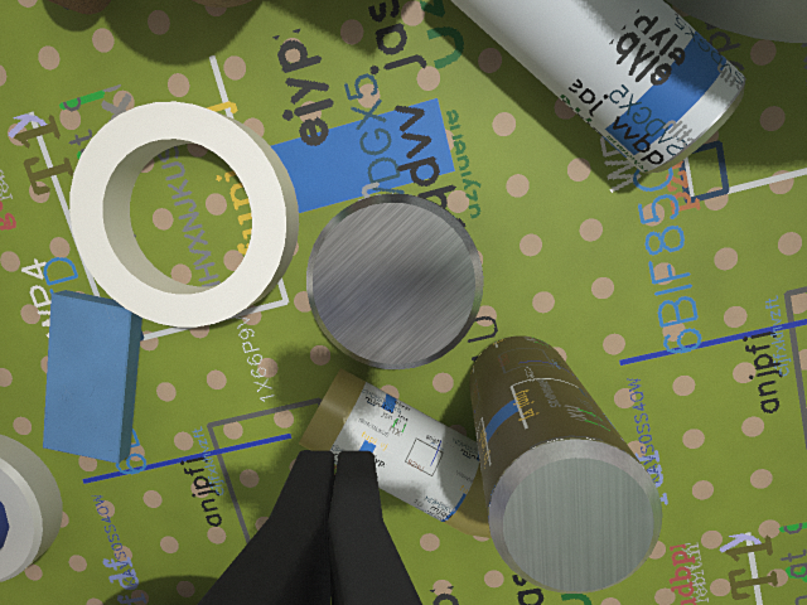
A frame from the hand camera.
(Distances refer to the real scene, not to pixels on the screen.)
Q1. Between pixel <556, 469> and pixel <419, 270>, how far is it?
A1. 11.8 cm.

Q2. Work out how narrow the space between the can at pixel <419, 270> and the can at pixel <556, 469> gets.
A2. 1.8 cm.

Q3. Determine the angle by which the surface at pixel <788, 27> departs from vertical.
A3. 1 deg.

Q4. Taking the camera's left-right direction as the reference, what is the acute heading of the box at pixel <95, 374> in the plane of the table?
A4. 80 deg.

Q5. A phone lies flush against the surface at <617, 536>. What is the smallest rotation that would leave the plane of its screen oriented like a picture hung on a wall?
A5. 90 deg.

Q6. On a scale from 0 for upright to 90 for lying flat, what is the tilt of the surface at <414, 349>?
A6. 90 deg.

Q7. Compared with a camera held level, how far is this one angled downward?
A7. 78 deg.

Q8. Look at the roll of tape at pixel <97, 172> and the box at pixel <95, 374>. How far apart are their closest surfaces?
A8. 0.5 cm.

